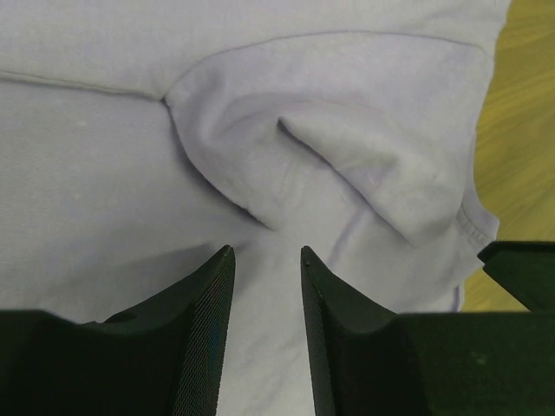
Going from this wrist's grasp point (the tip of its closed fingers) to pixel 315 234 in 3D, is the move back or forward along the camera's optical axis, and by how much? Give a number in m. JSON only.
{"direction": "forward", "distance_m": 0.039}

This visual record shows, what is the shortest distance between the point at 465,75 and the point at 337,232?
0.138 m

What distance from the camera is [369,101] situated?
0.614 feet

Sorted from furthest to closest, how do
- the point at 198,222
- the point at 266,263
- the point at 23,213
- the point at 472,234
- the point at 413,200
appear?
the point at 472,234
the point at 413,200
the point at 266,263
the point at 198,222
the point at 23,213

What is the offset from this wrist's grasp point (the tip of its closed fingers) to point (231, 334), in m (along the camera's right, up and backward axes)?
(-0.018, -0.042, -0.020)

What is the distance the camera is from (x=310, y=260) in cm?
12.4

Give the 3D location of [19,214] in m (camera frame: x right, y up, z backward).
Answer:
(-0.088, -0.001, -0.113)

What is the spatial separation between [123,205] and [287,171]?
73mm

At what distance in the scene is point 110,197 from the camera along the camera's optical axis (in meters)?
0.128

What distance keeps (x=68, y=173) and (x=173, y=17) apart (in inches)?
2.72

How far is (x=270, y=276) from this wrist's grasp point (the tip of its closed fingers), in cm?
3.1

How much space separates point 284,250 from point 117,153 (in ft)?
0.303

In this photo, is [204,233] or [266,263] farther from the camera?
[266,263]

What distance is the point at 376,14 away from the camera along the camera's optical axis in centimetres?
18.1

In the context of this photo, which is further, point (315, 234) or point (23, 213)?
point (315, 234)

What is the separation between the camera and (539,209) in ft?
1.182

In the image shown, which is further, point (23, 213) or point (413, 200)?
point (413, 200)

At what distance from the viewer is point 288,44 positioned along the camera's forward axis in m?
0.153

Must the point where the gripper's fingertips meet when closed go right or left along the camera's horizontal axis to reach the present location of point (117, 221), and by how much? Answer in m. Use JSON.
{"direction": "left", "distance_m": 0.056}

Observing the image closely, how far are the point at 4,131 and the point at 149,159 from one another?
4.5 cm

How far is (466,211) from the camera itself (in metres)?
0.266

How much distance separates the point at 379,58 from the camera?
18.8 cm

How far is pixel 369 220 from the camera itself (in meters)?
0.209

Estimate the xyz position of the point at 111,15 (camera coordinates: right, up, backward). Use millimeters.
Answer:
(-58, 68, -115)

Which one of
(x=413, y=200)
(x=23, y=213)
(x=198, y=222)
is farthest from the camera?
(x=413, y=200)

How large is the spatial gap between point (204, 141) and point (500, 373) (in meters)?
0.120

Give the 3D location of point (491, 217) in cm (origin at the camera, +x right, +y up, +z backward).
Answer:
(16.9, -0.5, -26.8)
